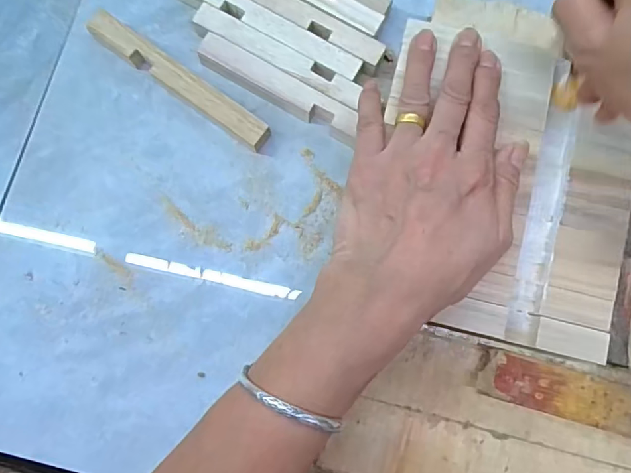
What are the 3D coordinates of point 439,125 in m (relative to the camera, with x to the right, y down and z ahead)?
(0.067, -0.059, 0.260)

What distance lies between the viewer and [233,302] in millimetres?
346

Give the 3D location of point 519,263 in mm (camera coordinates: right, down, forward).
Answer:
(118, 16, 279)

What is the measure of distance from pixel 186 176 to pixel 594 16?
0.270m

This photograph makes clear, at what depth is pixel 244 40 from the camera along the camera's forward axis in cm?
36.4

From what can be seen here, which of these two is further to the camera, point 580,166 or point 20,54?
point 20,54

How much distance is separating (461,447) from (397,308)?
0.124 m

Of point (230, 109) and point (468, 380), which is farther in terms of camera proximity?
point (230, 109)

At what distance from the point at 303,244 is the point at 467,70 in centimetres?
15.8

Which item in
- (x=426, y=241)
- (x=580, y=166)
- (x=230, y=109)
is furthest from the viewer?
(x=230, y=109)

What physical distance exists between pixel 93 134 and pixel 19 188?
64 millimetres

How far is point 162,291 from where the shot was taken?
1.151 ft

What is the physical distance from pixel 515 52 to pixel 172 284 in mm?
281

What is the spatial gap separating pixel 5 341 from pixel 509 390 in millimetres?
334

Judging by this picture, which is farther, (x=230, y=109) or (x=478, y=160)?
(x=230, y=109)

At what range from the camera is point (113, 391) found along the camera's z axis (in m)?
0.339

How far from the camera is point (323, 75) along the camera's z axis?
35.8 centimetres

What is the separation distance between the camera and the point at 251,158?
1.194 ft

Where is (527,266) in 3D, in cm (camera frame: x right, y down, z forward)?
(12.3, 1.7, 28.0)

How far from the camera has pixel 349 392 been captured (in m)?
0.223

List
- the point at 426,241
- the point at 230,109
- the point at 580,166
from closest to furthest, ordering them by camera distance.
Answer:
the point at 426,241, the point at 580,166, the point at 230,109

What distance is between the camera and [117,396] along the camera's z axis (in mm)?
338

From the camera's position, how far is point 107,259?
0.356 metres
